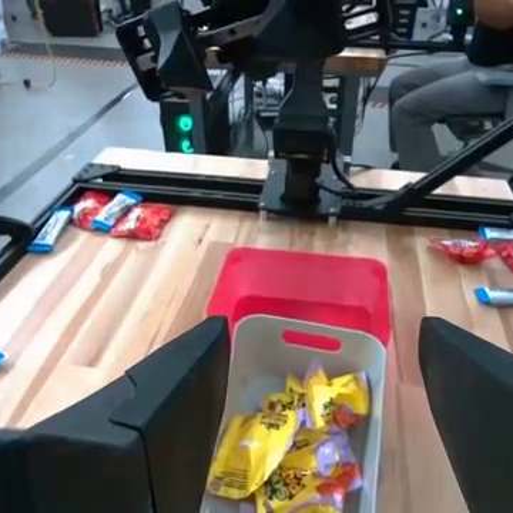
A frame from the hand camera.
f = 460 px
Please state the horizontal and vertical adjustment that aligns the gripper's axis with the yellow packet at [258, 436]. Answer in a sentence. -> Go 1.4 in left and 8.6 in down.
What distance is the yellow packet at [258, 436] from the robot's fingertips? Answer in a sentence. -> That's about 12.3 in.
